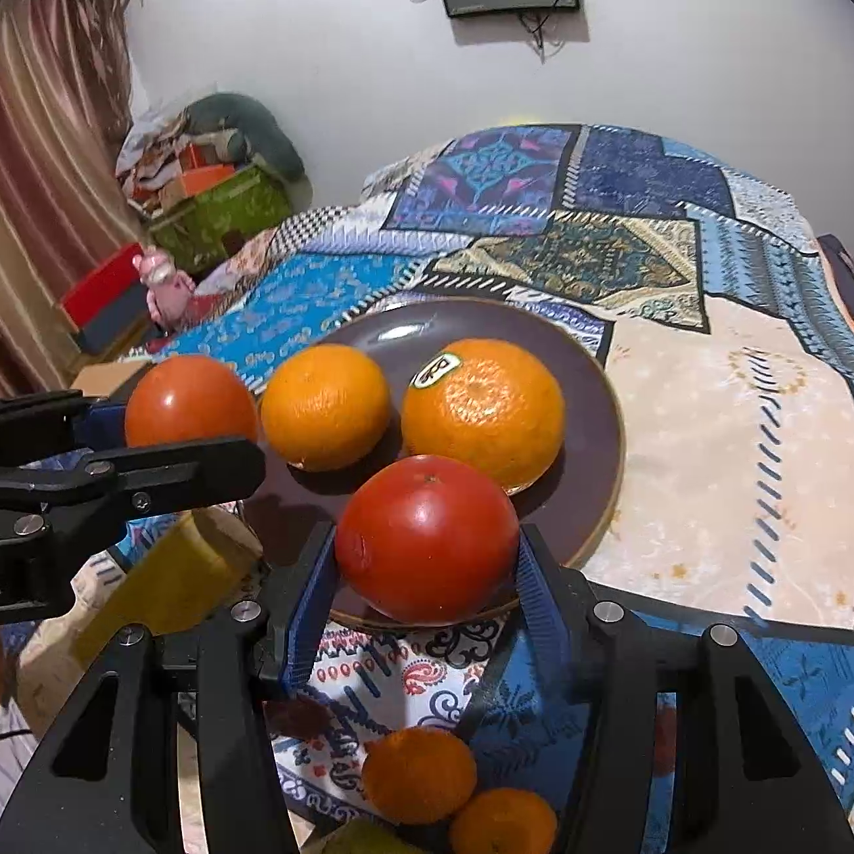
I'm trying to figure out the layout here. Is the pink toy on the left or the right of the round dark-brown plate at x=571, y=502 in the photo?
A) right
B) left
B
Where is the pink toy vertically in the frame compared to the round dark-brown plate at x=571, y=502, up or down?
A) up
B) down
A
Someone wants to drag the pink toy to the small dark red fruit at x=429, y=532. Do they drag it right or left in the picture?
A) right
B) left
A
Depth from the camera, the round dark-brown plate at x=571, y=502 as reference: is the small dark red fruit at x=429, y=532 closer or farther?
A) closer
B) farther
A
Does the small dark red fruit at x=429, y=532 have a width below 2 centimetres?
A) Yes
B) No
B
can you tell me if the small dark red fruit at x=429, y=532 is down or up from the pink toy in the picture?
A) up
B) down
B
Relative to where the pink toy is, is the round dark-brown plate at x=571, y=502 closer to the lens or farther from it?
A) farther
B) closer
B
